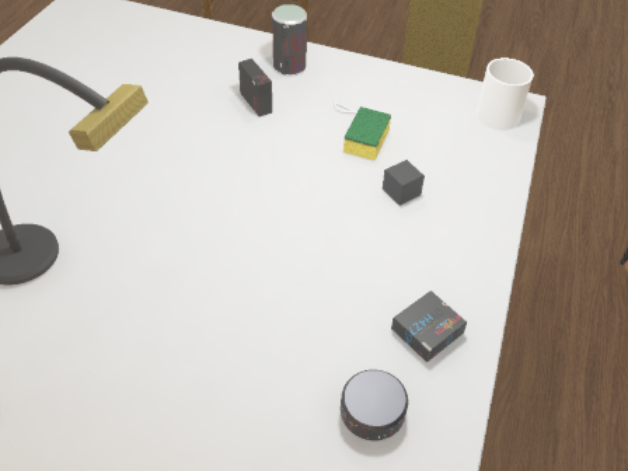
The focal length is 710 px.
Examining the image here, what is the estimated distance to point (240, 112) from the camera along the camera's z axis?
4.308 ft

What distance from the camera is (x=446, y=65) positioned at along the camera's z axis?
250.6cm

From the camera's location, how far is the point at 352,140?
3.996 ft

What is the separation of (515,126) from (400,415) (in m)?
0.67

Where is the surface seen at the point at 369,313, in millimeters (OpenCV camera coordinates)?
(81, 111, 1020)

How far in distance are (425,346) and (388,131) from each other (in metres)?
0.48

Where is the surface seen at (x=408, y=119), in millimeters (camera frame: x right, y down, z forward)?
(178, -218, 1313)

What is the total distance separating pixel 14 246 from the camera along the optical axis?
3.438 feet

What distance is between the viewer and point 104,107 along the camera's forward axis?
0.74 meters

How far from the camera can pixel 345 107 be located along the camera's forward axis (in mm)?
1325

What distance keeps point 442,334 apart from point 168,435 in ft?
1.23

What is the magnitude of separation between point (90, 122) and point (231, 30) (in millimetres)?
838

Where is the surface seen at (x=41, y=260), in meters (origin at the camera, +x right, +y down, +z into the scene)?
(-0.390, 0.034, 1.051)

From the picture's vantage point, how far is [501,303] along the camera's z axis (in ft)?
3.40

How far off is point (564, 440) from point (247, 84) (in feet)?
3.97

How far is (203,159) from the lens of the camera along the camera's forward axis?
1.23m

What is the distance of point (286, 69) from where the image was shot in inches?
54.31
